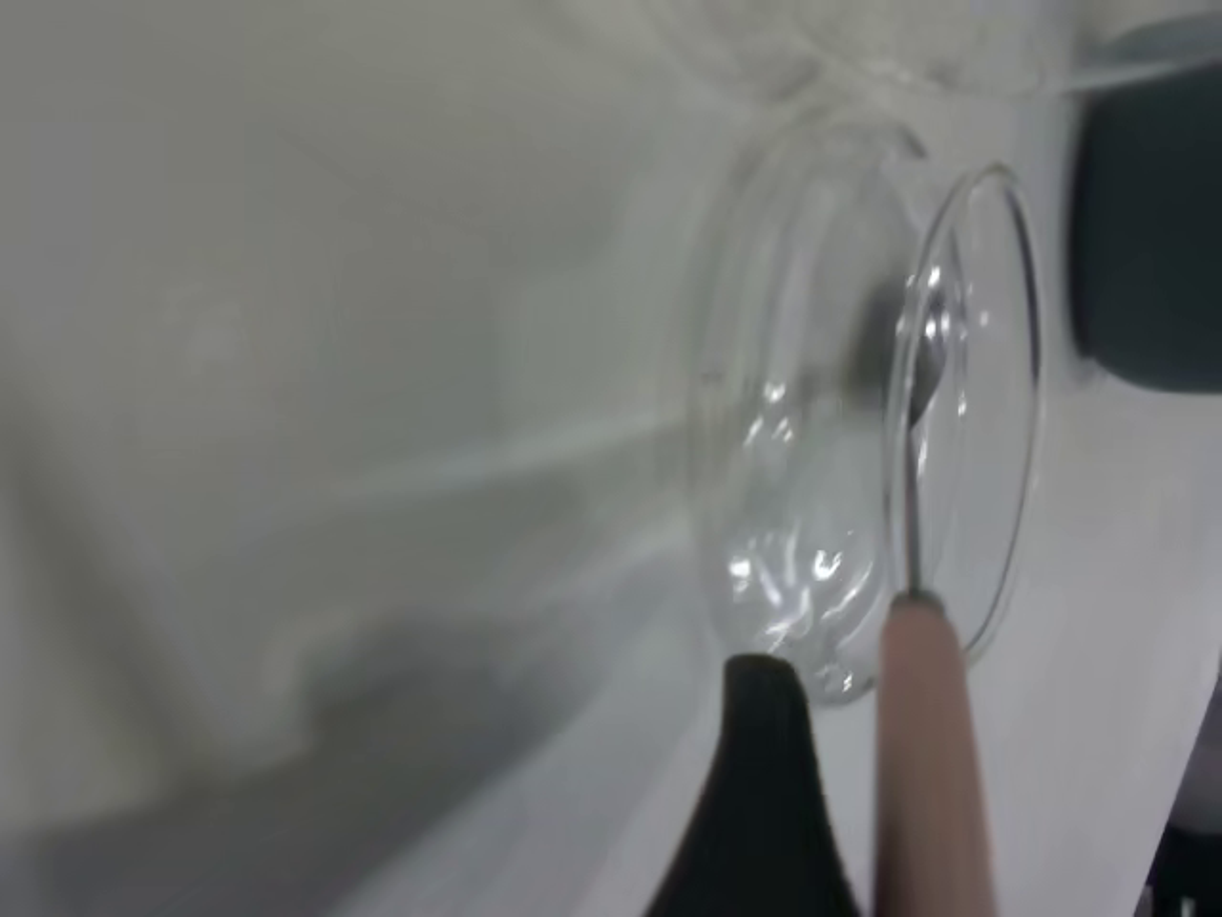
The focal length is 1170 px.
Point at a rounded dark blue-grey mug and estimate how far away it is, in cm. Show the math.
Pixel: (1152, 239)
Endpoints: (1143, 81), (1143, 386)
Apparent size = 386 - 81 = 305 px
Physical size ~ 8.2 cm
Depth = focal length * physical size / apparent size = 1170 * 8.2 / 305 = 31.5 cm
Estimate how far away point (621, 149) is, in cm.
13.8
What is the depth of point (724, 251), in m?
0.161
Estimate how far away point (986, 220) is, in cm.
26.0
